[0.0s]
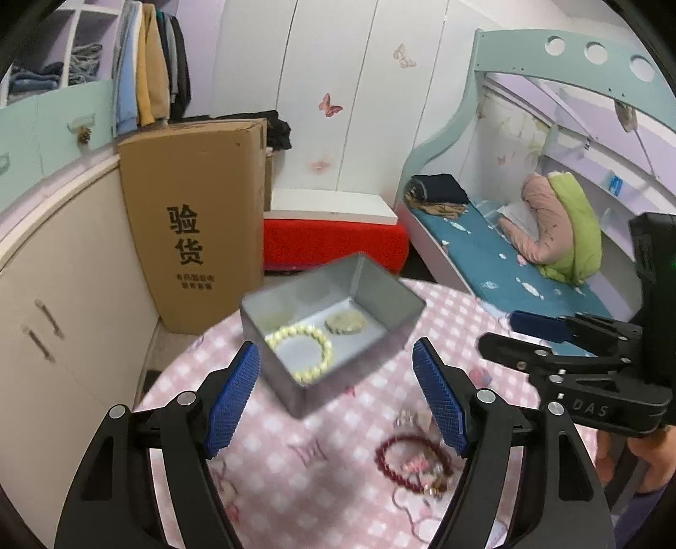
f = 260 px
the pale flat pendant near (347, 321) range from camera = 29cm
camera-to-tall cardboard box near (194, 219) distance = 71cm
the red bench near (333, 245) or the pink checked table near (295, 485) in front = the pink checked table
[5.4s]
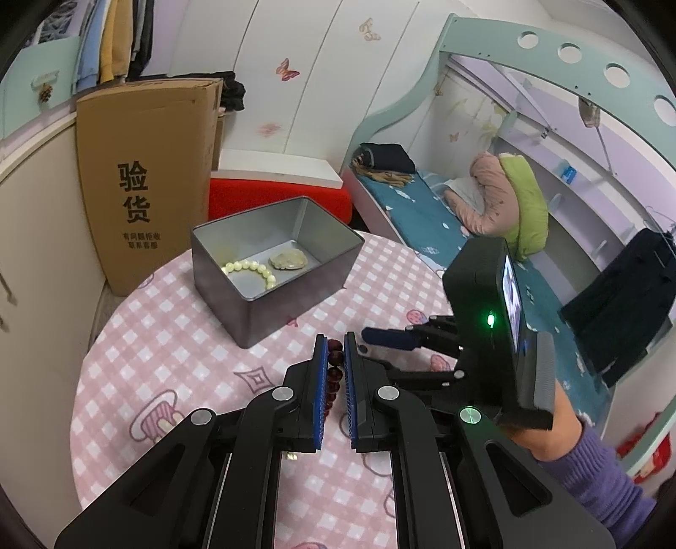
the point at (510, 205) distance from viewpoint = 118cm
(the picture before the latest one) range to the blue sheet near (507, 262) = 109cm
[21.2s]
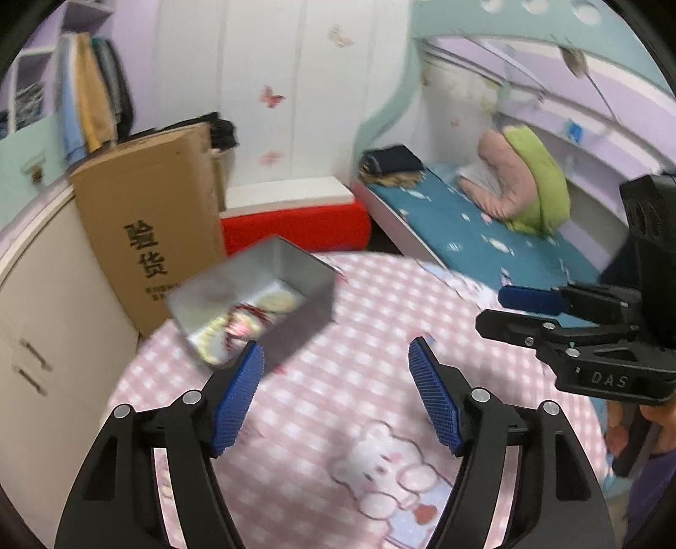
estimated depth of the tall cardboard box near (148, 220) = 64cm
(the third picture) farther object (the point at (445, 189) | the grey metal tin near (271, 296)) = the point at (445, 189)
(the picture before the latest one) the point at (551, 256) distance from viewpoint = 133cm
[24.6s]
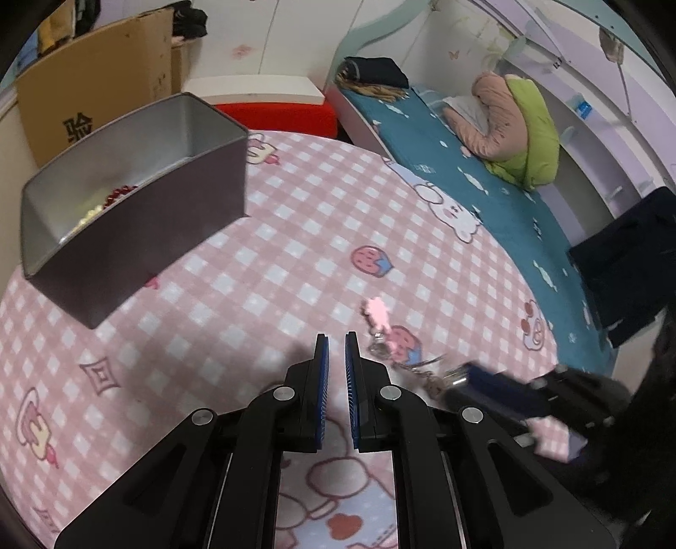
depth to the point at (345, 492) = 11cm
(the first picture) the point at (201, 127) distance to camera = 59cm
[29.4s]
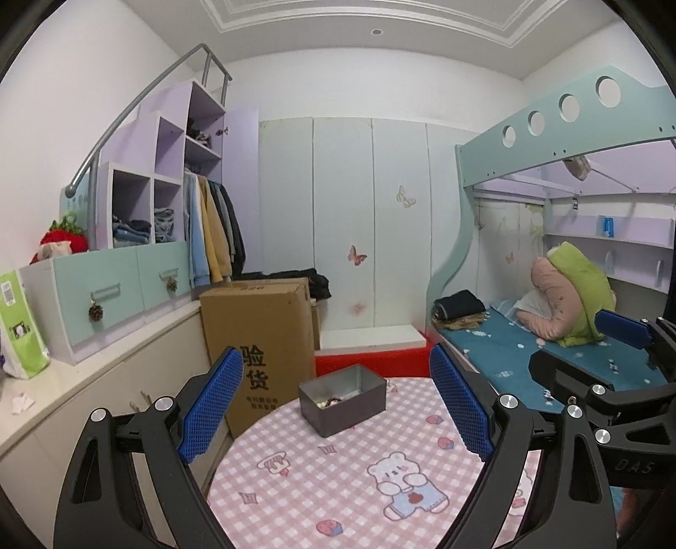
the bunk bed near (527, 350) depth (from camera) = 109cm
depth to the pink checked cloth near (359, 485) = 29cm
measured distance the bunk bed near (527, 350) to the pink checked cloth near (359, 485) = 130cm
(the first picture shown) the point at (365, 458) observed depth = 18cm
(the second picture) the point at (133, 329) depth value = 18cm
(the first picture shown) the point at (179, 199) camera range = 65cm
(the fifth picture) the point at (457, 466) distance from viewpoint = 29cm
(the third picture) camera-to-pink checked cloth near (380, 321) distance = 29cm
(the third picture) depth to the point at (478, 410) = 6cm
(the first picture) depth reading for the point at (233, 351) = 24cm
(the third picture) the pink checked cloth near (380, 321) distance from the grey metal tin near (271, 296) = 13cm
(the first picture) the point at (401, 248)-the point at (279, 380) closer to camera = the point at (279, 380)
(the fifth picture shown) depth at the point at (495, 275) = 175cm
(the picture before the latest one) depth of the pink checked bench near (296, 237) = 18cm
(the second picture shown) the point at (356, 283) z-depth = 32cm
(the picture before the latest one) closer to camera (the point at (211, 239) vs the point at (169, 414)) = the point at (169, 414)
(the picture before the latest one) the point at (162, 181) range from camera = 10cm
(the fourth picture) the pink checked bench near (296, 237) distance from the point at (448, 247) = 14cm
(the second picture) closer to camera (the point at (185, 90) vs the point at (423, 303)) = the point at (423, 303)
